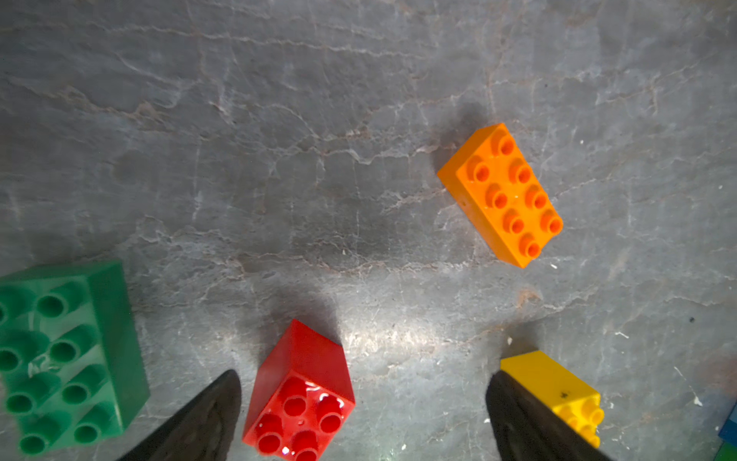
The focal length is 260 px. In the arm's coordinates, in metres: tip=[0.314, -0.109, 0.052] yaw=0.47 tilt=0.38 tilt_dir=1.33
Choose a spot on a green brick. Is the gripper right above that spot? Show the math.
Green brick: pixel (73, 372)
Spot straight below the gripper: (345, 319)
Offset right in the picture ≈ -0.105 m
Offset up in the picture ≈ 0.004 m
Picture right, in the arm's axes = (cos(yaw), sin(yaw)) = (cos(0.47), sin(0.47)) = (0.892, 0.453)
Picture up, in the arm's axes = (-sin(yaw), cos(yaw)) = (-0.453, 0.892)
Move = offset right × picture right + offset up × picture up = -0.105 × (0.892, 0.453) + 0.004 × (-0.453, 0.892) = (-0.095, -0.044) m
Target = tip + move = (0.314, -0.109) + (-0.095, -0.044) = (0.219, -0.153) m
Length of the move = √((-0.095)² + (-0.044)²) = 0.105 m
Lined up (within 0.02 m)? 0.105 ≥ 0.02, so no
